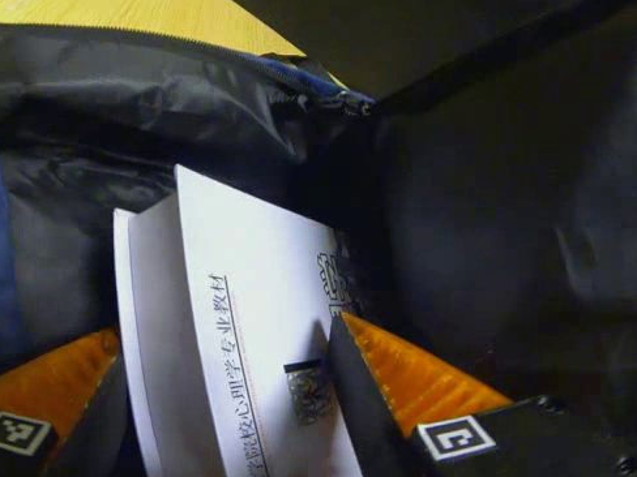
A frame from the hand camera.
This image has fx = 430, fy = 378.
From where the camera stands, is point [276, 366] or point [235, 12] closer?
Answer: Point [276, 366].
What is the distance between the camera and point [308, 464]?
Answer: ~122 mm.
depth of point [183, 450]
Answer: ~101 mm.
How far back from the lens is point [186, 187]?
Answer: ~118 mm.
